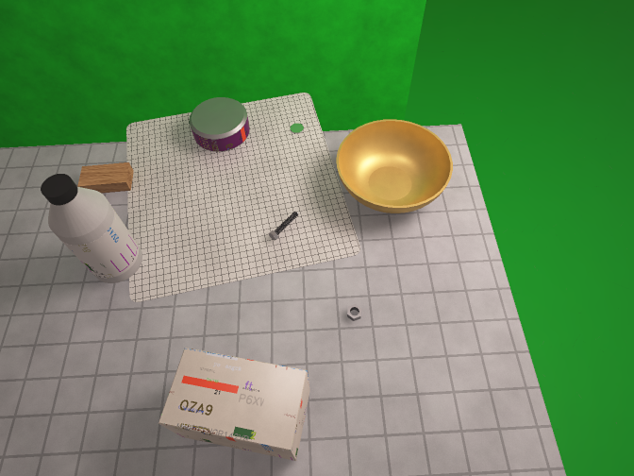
Of the spot at pixel (x=476, y=150) and the block at (x=107, y=178), the shallower in depth is the block at (x=107, y=178).
In camera coordinates, the bowl at (x=393, y=165) has a depth of 26 inches.
Between the bolt at (x=281, y=227) and the bottle at (x=91, y=229), the one that comes first in depth is the bottle.
In terms of distance to the camera, between the spot at pixel (x=257, y=435) and the spot at pixel (x=168, y=304) the larger belongs to the spot at pixel (x=168, y=304).
The spot at pixel (x=93, y=178) lies at roughly 25 inches from the camera.
The image puts the spot at pixel (x=492, y=288) at a depth of 22 inches.
The estimated distance from the bottle at (x=91, y=229) to the bolt at (x=281, y=227) is 9 inches.
Measured point to point, the spot at pixel (x=476, y=150) and the block at (x=107, y=178) are 55 inches apart.
